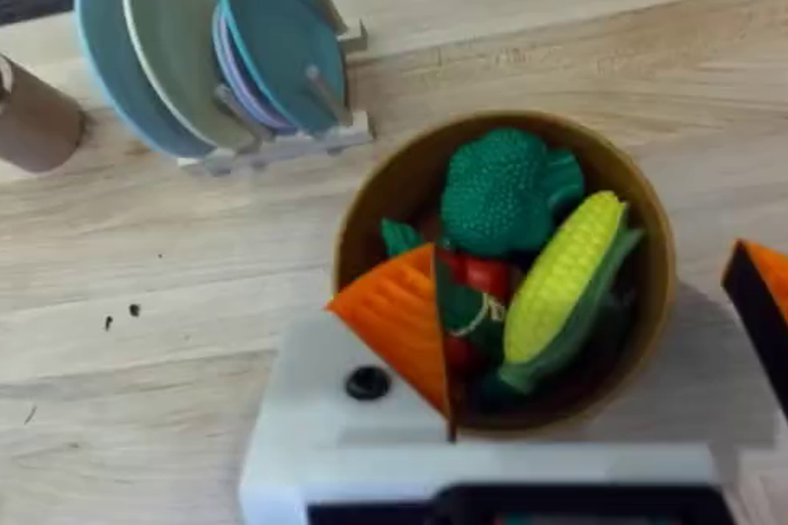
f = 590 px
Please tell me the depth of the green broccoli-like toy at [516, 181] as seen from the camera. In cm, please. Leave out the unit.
23.5
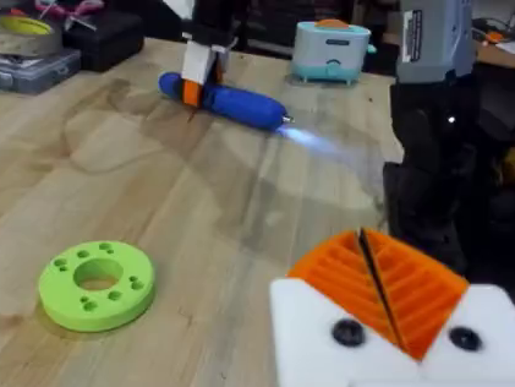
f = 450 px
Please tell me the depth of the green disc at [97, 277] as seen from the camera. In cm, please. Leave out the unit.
37.5
